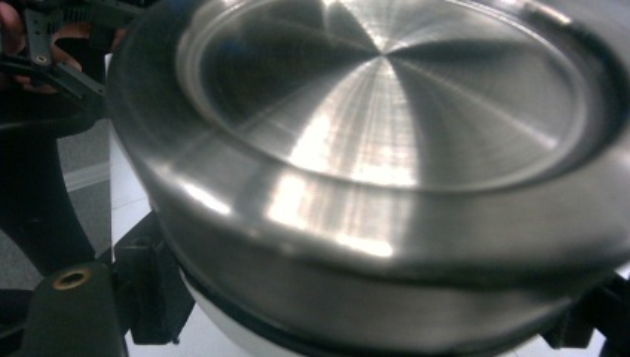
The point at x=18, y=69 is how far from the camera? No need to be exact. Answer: It's roughly 21 cm from the lens.
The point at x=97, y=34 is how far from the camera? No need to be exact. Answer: It's roughly 27 cm from the lens.
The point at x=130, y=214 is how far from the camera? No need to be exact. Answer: It's roughly 24 cm from the lens.
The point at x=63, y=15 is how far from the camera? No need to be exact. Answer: It's roughly 25 cm from the lens.
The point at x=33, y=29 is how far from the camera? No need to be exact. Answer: It's roughly 21 cm from the lens.
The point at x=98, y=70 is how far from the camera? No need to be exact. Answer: It's roughly 30 cm from the lens.
